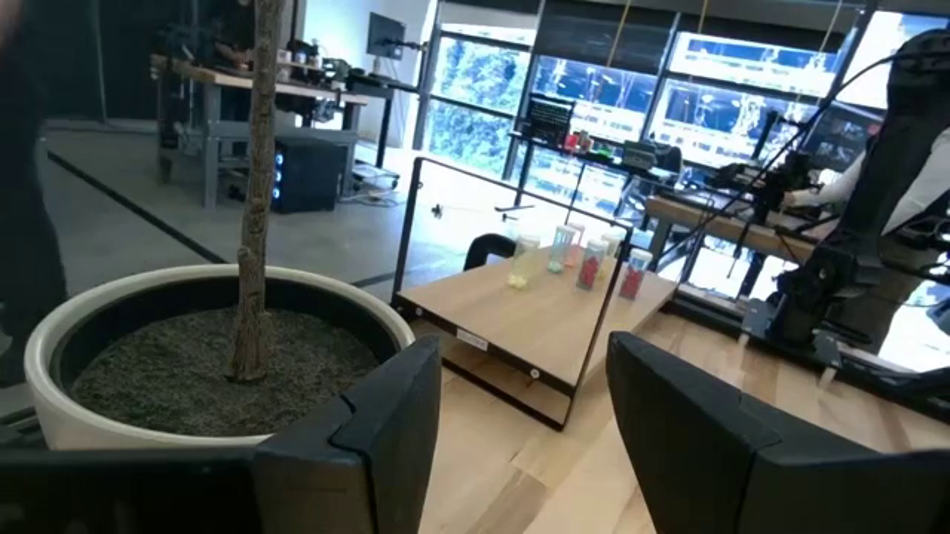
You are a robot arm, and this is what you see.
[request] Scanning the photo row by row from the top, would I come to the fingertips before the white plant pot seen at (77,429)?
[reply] yes
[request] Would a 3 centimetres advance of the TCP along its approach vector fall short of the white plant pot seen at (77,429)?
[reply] no
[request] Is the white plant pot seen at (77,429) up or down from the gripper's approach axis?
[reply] down
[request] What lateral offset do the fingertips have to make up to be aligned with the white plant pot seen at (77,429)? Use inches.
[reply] 4.8 inches left
